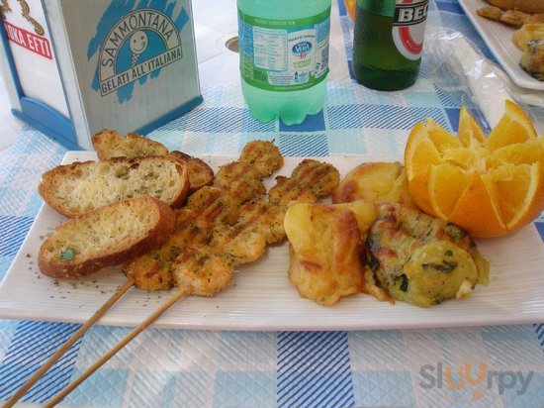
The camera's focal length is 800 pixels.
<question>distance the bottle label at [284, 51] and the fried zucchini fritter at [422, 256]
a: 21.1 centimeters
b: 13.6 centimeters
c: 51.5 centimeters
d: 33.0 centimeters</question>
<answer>a</answer>
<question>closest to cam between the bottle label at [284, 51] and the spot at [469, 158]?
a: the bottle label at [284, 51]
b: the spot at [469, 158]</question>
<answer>b</answer>
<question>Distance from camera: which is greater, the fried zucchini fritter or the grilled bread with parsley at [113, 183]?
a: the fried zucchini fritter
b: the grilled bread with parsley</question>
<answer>b</answer>
